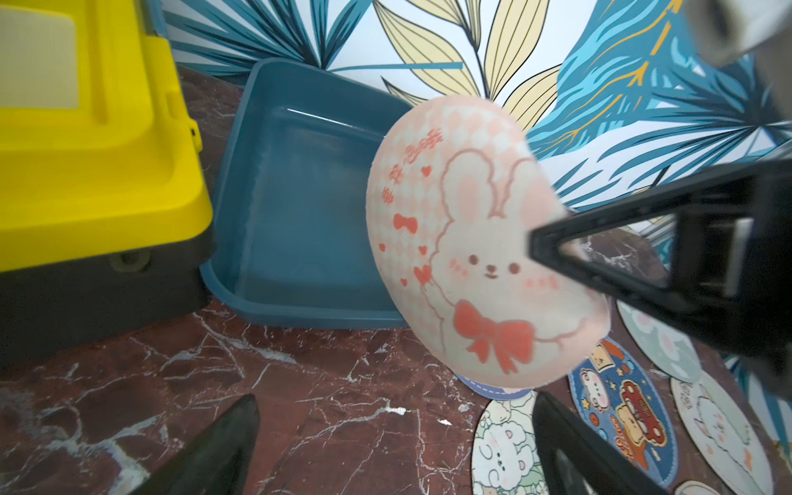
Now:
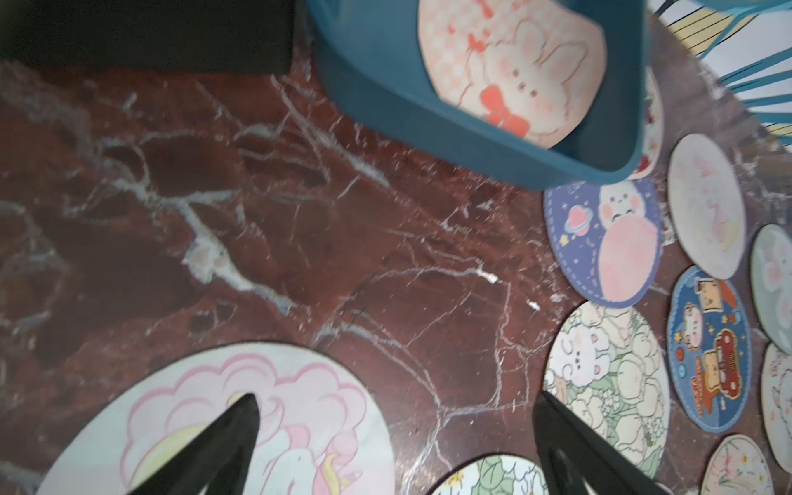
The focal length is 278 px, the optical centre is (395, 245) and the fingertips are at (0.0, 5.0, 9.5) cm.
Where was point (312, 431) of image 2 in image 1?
out of view
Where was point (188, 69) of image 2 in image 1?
[122, 330]
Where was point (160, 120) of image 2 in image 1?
[96, 377]
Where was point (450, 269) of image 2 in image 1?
[361, 417]
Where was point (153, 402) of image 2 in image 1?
out of view
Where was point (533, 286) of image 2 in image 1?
[439, 404]
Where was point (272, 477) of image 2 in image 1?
out of view
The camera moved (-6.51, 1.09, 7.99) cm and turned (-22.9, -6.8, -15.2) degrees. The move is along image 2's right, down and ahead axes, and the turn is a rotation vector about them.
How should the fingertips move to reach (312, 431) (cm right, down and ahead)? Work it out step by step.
Match in image 1: out of view, so can't triangulate
Depth by eye ≈ 16.9 cm
Right of the camera ≈ -5.0 cm
Down from the camera ≈ 10.6 cm
From the fingertips = (right, down, depth) − fingertips = (-5.0, 10.6, 16.9) − (0.0, 5.0, 9.5) = (-5.0, 5.6, 7.4) cm
Between the fingers? no
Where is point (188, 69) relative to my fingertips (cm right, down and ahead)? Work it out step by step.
Match in image 1: (122, 330)
Lens distortion: small, but non-square pixels can throw off triangulation
Depth by eye ≈ 16.0 cm
Right of the camera ≈ -12.0 cm
Down from the camera ≈ -9.5 cm
From the fingertips = (right, down, depth) − fingertips = (-12.0, -9.5, 16.0) − (0.0, 5.0, 9.5) = (-12.0, -14.5, 6.5) cm
Between the fingers? no
